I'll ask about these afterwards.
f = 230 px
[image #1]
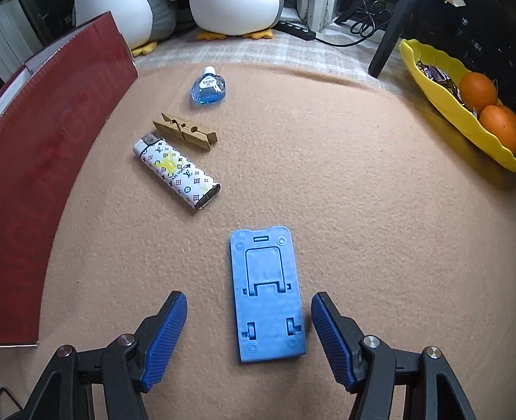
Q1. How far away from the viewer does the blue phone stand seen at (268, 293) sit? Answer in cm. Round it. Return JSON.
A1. {"result_cm": 12}

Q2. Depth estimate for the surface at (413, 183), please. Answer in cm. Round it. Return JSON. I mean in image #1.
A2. {"result_cm": 16}

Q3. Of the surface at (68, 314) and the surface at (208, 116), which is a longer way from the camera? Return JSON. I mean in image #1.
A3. {"result": "surface at (208, 116)"}

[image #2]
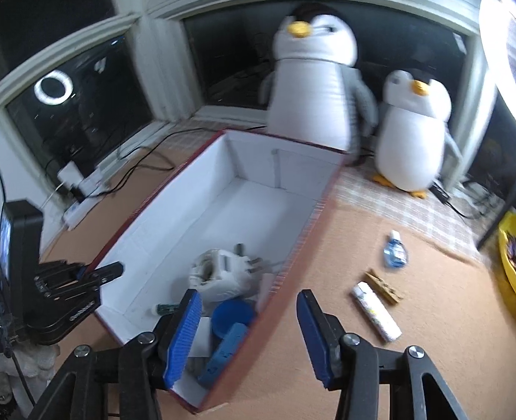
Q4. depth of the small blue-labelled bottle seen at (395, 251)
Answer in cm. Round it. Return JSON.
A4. {"result_cm": 26}

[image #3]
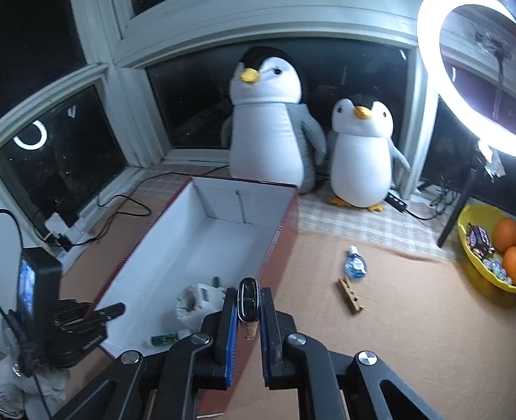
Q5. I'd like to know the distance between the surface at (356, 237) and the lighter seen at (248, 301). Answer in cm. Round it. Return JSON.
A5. {"result_cm": 32}

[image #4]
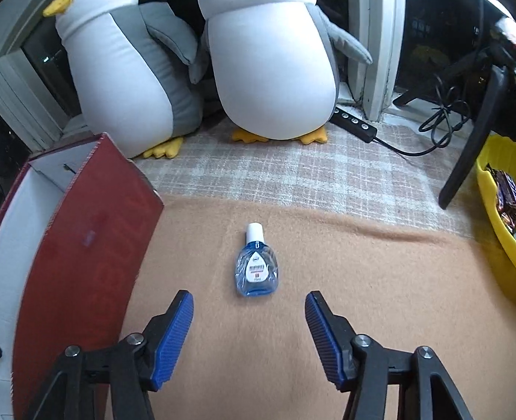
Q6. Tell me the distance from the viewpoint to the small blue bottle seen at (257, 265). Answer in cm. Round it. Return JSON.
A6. {"result_cm": 15}

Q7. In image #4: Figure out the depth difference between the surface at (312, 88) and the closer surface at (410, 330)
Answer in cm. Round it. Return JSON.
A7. {"result_cm": 5}

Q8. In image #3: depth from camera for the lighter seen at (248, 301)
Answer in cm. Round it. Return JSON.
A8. {"result_cm": 11}

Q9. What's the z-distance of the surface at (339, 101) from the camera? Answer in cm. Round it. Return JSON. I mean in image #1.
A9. {"result_cm": 19}

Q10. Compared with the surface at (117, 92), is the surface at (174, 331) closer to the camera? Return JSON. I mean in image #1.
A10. {"result": true}

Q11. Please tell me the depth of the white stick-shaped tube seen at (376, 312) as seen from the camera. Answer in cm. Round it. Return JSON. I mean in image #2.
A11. {"result_cm": 22}

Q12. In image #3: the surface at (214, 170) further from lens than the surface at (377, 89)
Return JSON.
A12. {"result": true}

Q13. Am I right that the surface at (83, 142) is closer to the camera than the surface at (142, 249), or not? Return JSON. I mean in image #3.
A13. {"result": false}

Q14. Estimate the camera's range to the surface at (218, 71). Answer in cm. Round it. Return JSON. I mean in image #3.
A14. {"result_cm": 46}

